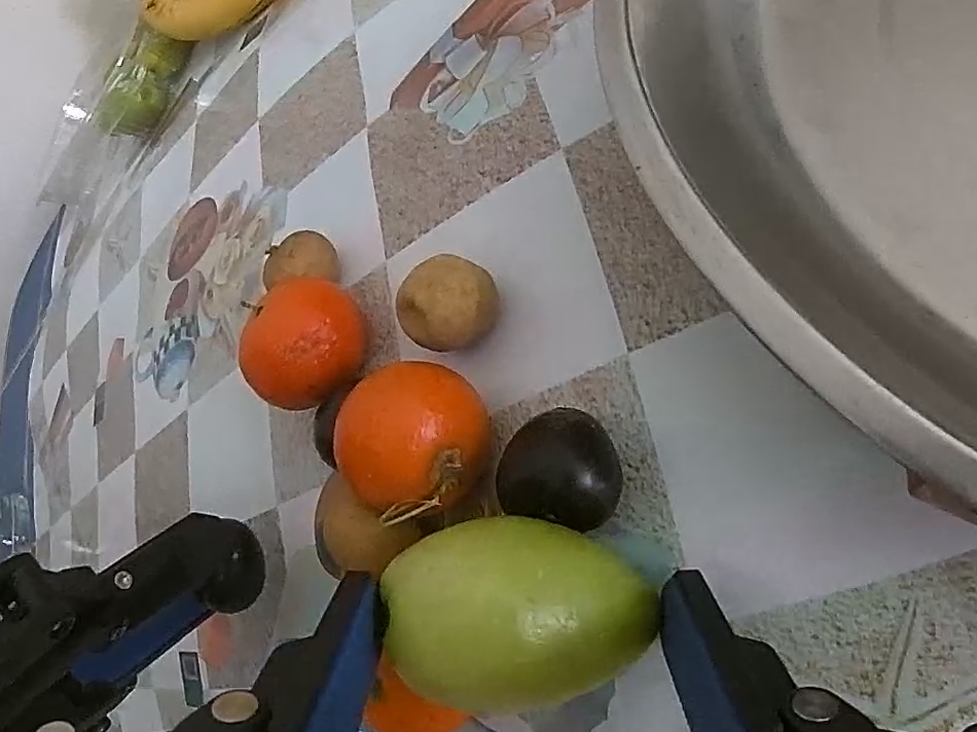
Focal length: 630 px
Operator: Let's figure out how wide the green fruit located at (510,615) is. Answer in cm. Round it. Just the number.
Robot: 5
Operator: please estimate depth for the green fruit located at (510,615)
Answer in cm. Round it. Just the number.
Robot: 11
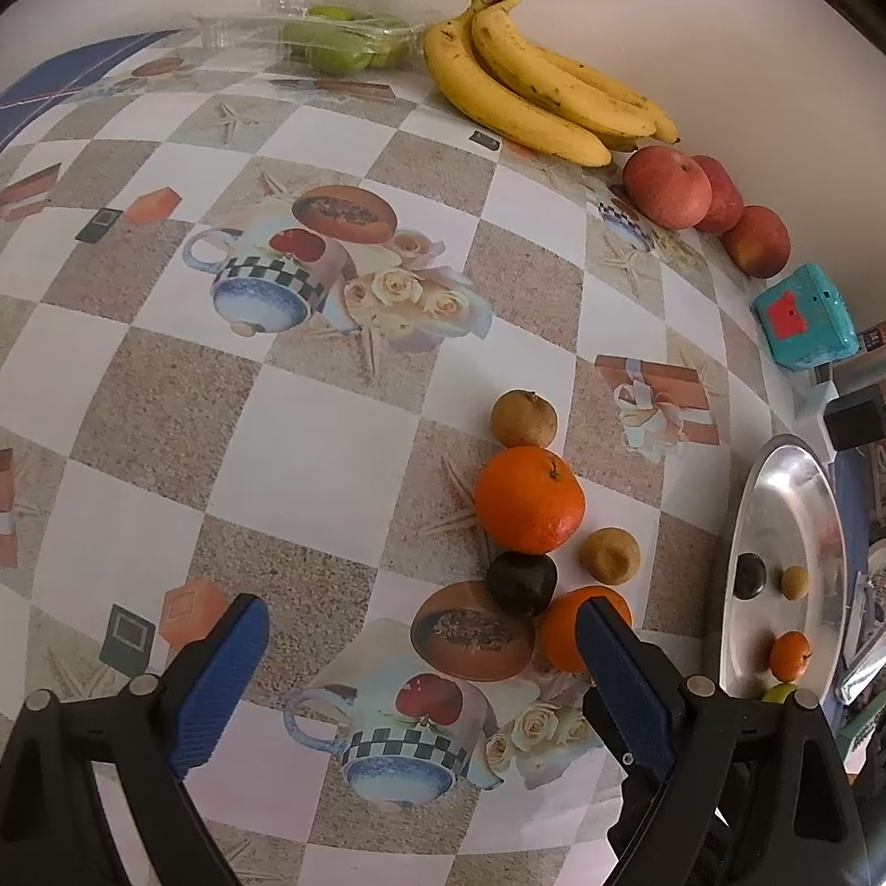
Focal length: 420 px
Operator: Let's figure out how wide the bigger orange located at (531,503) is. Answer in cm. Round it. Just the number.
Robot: 4
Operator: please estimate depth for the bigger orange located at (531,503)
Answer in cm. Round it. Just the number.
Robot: 14
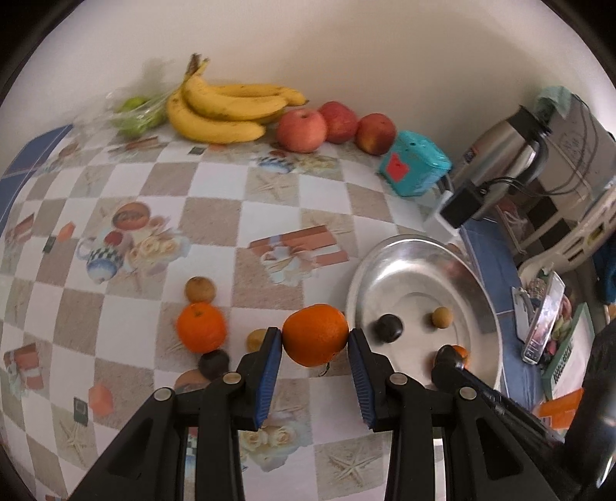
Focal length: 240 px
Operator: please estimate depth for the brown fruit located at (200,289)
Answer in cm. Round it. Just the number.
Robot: 18
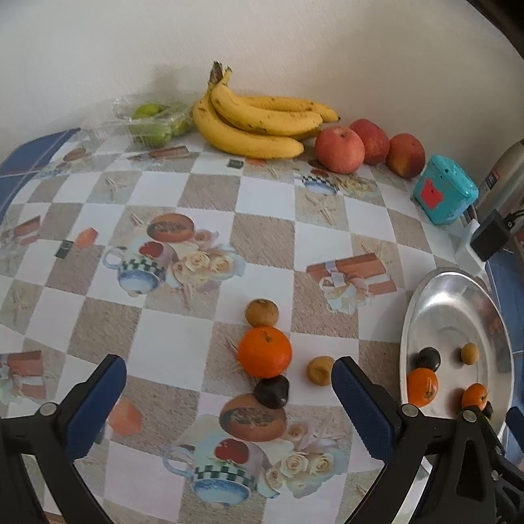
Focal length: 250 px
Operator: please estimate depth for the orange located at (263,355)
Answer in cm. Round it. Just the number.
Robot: 17
